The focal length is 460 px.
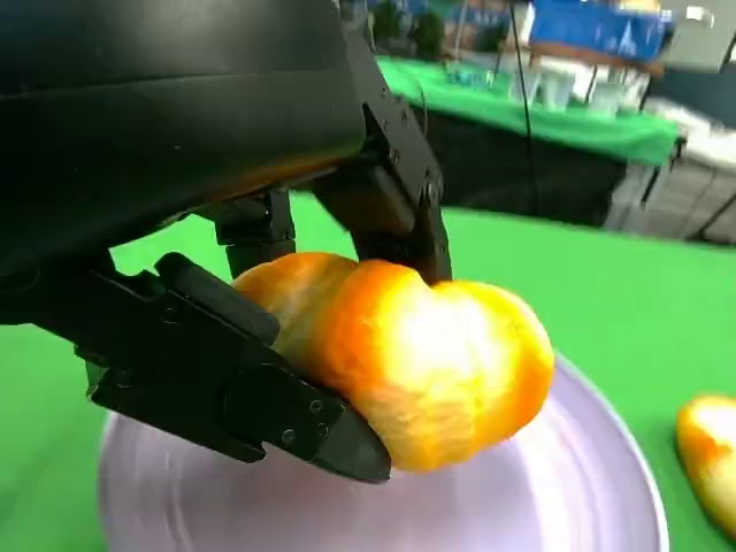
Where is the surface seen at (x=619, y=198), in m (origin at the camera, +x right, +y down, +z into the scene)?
(0.445, -0.145, 0.818)

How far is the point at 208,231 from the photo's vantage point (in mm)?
351

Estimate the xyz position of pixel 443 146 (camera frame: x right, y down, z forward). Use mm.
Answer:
(120, -230, 790)

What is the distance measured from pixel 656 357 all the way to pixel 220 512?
25.9 centimetres

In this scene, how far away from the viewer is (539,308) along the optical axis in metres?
0.311

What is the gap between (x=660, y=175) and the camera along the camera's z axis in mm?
800

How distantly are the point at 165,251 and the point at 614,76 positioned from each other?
855mm

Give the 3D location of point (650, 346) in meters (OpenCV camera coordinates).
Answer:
(0.176, 0.044, 0.286)

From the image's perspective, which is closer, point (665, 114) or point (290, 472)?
point (290, 472)

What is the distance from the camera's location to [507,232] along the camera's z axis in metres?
0.441

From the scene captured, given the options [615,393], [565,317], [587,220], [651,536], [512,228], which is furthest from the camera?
[587,220]

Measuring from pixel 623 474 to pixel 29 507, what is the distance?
0.206m

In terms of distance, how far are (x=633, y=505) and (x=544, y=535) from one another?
3.3 cm

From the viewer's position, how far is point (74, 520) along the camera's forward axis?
143 millimetres

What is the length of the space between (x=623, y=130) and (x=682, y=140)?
114mm

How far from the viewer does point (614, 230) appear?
846 millimetres

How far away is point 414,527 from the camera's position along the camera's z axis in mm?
152

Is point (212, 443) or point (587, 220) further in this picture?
point (587, 220)

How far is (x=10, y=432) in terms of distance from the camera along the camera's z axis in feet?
0.546

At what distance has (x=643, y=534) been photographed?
0.148 m

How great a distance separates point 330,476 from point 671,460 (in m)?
0.153

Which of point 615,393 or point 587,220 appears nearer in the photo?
point 615,393

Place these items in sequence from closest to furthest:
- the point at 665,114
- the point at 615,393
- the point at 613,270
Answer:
the point at 615,393 < the point at 613,270 < the point at 665,114
